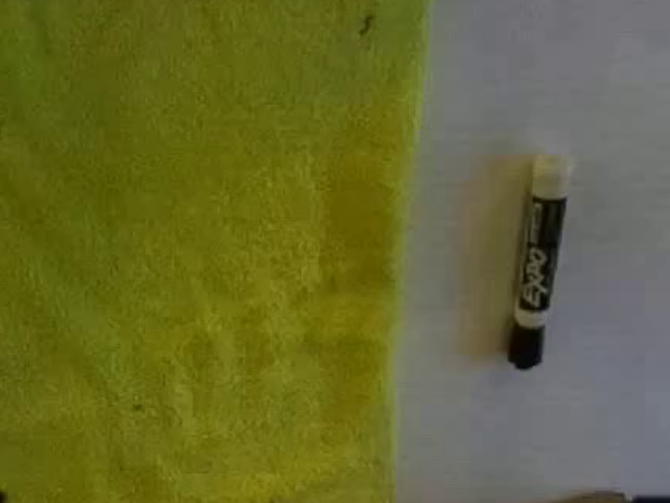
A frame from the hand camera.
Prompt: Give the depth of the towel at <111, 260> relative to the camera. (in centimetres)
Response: About 53.9 cm.

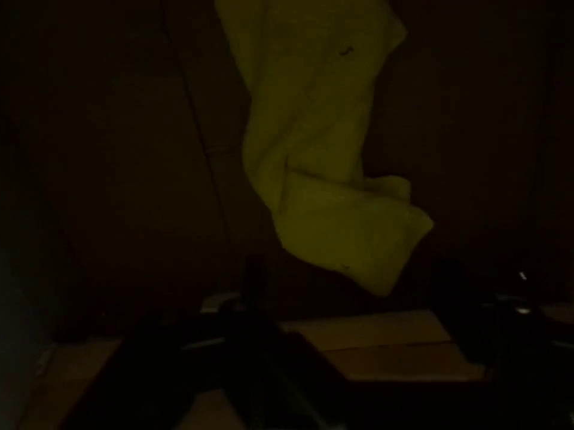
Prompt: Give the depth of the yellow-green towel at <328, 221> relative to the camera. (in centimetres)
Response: About 37.5 cm.

